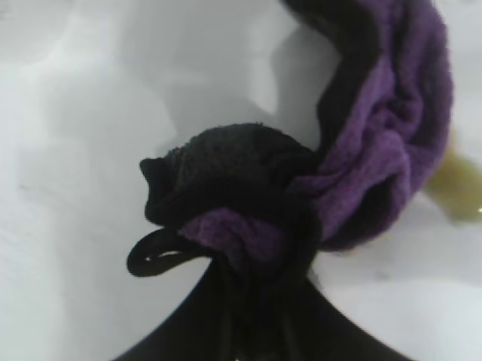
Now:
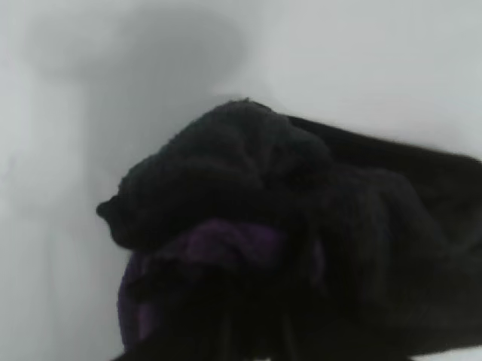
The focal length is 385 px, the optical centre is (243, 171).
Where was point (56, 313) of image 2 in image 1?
[155, 55]
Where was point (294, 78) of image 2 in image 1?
out of view
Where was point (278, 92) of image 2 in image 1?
out of view
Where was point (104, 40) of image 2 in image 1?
out of view
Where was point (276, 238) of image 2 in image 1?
moved
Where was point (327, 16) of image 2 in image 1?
out of view
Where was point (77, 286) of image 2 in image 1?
[174, 28]
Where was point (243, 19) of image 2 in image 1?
out of view
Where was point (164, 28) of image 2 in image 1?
out of view
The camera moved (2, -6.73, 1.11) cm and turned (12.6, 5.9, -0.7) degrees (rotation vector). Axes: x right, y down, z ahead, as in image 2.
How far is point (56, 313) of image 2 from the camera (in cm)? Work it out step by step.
In image 1: (155, 55)
Lens distortion: small
Corrected for the turn = (155, 55) rotated by (-12.6, -5.9, 0.7) degrees = (117, 140)
Disparity in y = 140 - 313 = -173 px
Pixels from centre = 140 - 171 = -31 px
Depth = (focal length · move down - pixels from centre · move ahead) / disparity = (385 · (-6.73) - (-31) · 1.11) / (-173) = (-2591.05 - (-34.41)) / (-173) = -2556.64 / (-173) = 14.8 cm
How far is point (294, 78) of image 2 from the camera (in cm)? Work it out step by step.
In image 1: out of view, so can't triangulate
Depth by eye ≈ 14.7 cm
